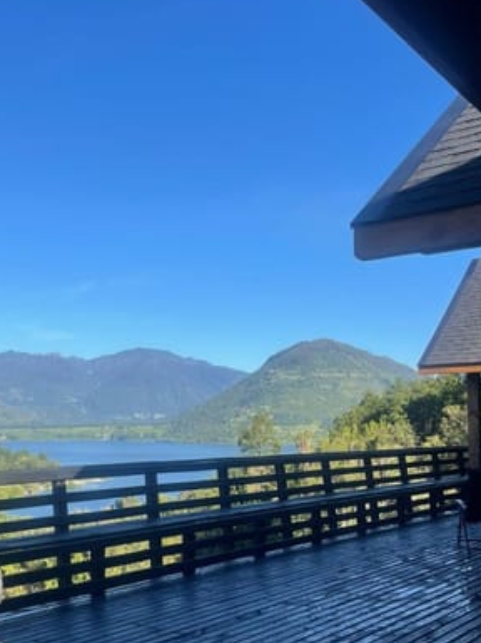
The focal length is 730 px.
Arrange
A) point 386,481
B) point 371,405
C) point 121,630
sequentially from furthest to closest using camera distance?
point 371,405, point 386,481, point 121,630

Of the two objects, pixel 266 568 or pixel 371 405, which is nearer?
pixel 266 568

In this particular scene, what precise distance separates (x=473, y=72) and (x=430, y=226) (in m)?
1.53

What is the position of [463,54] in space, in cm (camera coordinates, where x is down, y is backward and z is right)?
(-58, -171, 49)

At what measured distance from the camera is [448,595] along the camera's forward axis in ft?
16.7

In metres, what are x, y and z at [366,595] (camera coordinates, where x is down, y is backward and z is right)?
(1.95, -5.14, 0.90)

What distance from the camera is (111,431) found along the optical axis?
36831 mm

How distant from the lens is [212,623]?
174 inches

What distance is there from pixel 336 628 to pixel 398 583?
140 cm

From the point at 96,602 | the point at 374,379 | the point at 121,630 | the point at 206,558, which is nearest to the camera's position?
the point at 121,630

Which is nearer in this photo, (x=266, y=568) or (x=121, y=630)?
(x=121, y=630)

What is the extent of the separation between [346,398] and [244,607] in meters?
34.2

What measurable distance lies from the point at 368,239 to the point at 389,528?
20.1ft

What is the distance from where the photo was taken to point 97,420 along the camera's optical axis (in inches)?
2167

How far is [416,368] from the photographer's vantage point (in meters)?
10.9

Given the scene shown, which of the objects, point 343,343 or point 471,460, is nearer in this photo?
point 471,460

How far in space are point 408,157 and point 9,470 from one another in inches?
122

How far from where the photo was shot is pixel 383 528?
8.70m

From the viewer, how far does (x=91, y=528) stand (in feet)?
17.2

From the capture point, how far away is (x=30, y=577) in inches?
187

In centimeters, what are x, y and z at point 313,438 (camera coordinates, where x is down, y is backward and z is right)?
(332, -2060, 204)

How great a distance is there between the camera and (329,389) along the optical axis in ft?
130

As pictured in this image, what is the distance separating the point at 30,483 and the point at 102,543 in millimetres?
746
